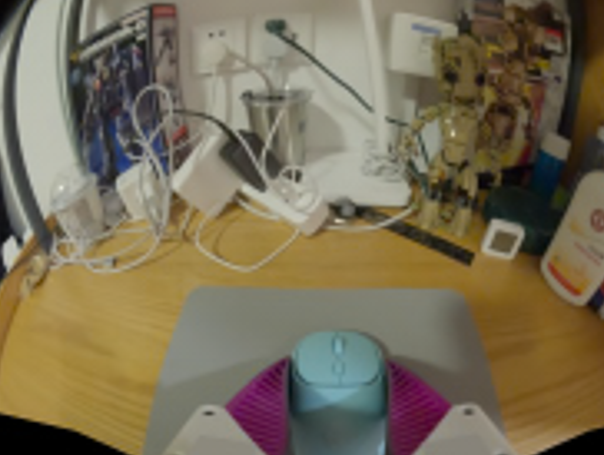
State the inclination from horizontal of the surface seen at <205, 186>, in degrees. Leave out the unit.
89
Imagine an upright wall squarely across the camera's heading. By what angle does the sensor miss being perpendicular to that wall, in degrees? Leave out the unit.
53
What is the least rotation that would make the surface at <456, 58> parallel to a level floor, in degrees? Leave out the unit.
88
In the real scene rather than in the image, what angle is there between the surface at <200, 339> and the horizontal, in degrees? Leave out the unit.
1
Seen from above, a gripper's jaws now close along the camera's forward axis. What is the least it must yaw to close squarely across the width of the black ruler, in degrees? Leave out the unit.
39
